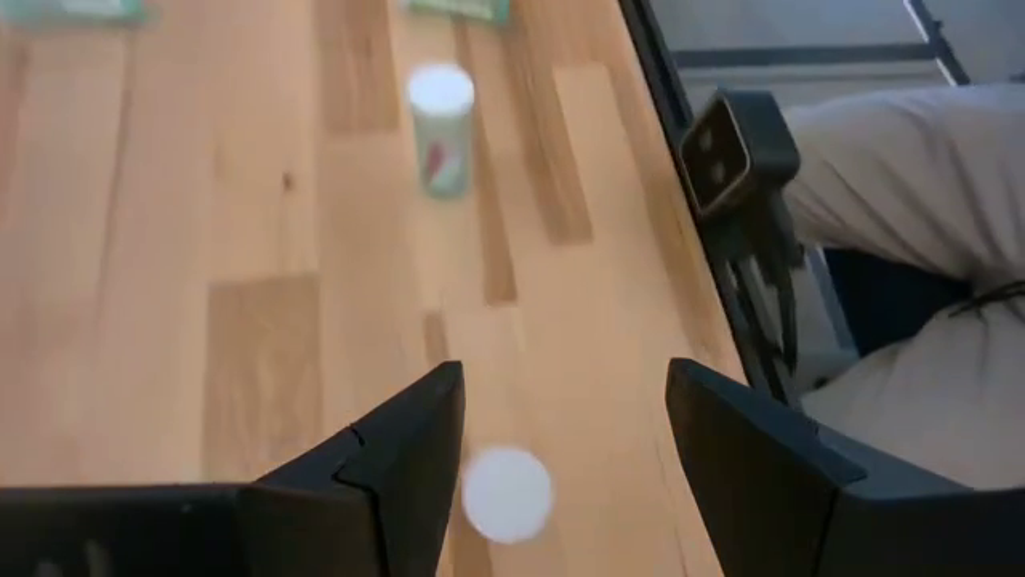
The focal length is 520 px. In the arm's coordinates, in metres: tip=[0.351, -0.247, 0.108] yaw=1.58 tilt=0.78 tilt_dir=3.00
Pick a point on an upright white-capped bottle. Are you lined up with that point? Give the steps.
Upright white-capped bottle: pixel (506, 492)
Where the gripper would land if lowered straight down: (503, 452)
Error right in the image: about -0.005 m
Error up in the image: about -0.018 m
Image right, in the arm's axes = (cos(yaw), sin(yaw)) = (cos(1.58), sin(1.58)) = (-0.009, 1.000)
Image up, in the arm's axes = (-sin(yaw), cos(yaw)) = (-1.000, -0.009)
Move = error right * image right + error up * image up = -0.005 * (-0.009, 1.000) + (-0.018) * (-1.000, -0.009) = (0.018, -0.005) m
Goal = tip + move = (0.351, -0.247) + (0.018, -0.005) = (0.369, -0.252) m
Distance to move = sqrt(0.018^2 + (-0.005)^2) = 0.019 m
Lined up (within 0.02 m)? 0.019 < 0.02, so yes
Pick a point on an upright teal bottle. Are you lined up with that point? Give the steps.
Upright teal bottle: pixel (441, 130)
Where the gripper would land if lowered straight down: (503, 452)
Error right in the image: about -0.033 m
Error up in the image: about 0.116 m
Image right, in the arm's axes = (cos(yaw), sin(yaw)) = (cos(1.58), sin(1.58)) = (-0.009, 1.000)
Image up, in the arm's axes = (-sin(yaw), cos(yaw)) = (-1.000, -0.009)
Move = error right * image right + error up * image up = -0.033 * (-0.009, 1.000) + 0.116 * (-1.000, -0.009) = (-0.116, -0.034) m
Goal = tip + move = (0.351, -0.247) + (-0.116, -0.034) = (0.235, -0.281) m
Distance to move = sqrt((-0.116)^2 + (-0.034)^2) = 0.121 m
Lined up (within 0.02 m)? 0.121 >= 0.02, so no
